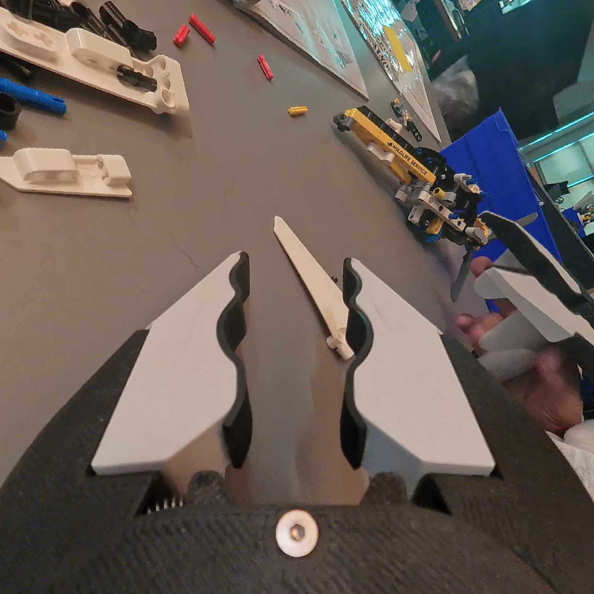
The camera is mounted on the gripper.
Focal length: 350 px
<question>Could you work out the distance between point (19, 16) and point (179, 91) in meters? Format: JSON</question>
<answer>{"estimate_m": 0.054}</answer>
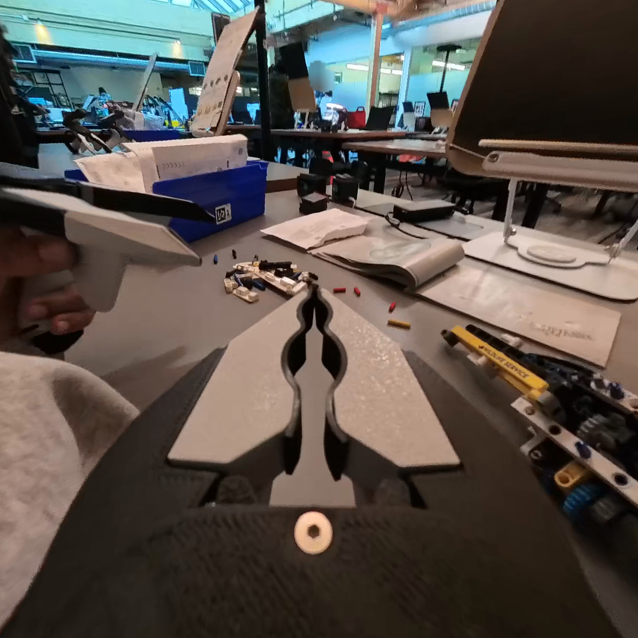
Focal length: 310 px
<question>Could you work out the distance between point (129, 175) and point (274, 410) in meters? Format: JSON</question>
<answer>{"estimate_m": 0.632}</answer>
